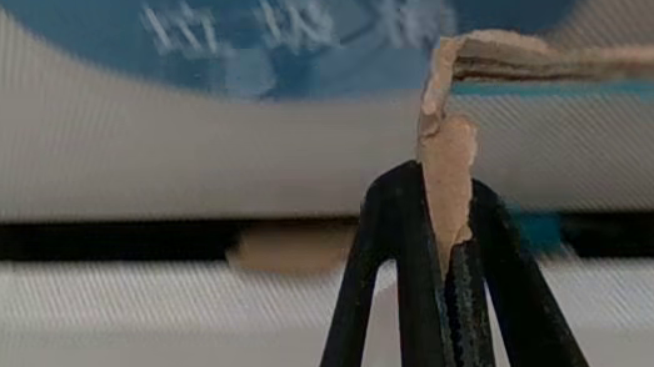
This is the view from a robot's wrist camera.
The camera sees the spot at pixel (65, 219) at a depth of nineteen centimetres.
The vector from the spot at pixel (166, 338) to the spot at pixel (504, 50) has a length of eleven centimetres.
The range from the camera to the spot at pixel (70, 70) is fourteen centimetres.
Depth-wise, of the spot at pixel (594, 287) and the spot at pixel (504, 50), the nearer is the spot at pixel (504, 50).
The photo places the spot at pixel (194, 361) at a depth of twenty-one centimetres.
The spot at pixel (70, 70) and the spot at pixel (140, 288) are seven centimetres apart.
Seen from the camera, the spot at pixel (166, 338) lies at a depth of twenty centimetres.
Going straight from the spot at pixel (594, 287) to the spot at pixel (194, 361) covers ten centimetres.
